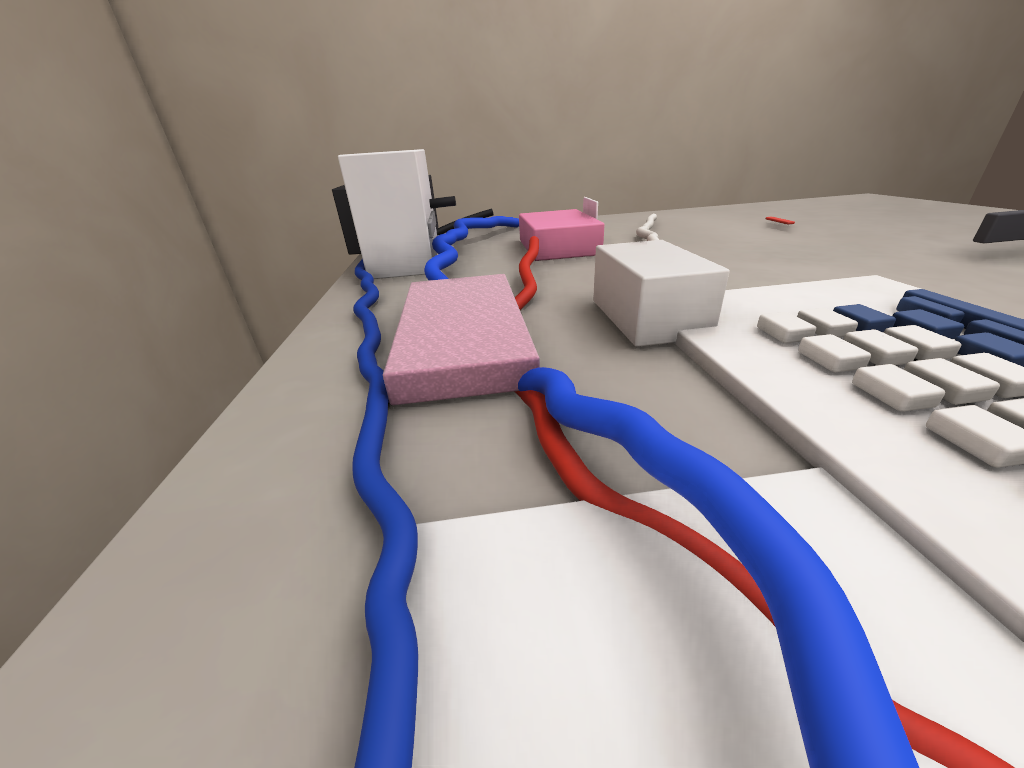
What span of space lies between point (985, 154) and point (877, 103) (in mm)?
578

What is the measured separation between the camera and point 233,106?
1.201m

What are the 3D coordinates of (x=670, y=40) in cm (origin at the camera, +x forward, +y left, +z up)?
(125.4, -49.7, 107.8)

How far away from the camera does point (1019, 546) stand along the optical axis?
12.7cm

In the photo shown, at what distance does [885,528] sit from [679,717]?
4.21 inches

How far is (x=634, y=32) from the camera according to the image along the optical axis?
1233 millimetres

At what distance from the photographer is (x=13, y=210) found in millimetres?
777

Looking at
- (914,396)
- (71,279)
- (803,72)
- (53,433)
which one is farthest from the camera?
(803,72)

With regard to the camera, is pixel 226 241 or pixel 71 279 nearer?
pixel 71 279

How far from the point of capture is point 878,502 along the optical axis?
148mm

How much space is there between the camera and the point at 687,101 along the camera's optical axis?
134.4cm

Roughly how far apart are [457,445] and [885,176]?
2.175 m

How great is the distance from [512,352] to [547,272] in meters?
0.254

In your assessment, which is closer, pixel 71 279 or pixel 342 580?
pixel 342 580

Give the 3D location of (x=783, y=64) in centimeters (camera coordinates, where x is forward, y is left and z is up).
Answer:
(132.5, -90.0, 105.9)

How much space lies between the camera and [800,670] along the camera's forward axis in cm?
7.8

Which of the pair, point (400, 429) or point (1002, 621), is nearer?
point (1002, 621)

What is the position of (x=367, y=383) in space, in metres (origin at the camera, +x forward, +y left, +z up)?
(0.264, 0.095, 0.000)

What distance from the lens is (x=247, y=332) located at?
153.2 centimetres

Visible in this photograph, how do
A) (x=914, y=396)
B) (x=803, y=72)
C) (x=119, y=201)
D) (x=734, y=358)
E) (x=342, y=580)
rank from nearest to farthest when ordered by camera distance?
(x=342, y=580), (x=914, y=396), (x=734, y=358), (x=119, y=201), (x=803, y=72)

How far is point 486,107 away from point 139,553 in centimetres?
147.5

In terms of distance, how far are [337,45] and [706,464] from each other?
61.20 inches

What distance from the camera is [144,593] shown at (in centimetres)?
14.3
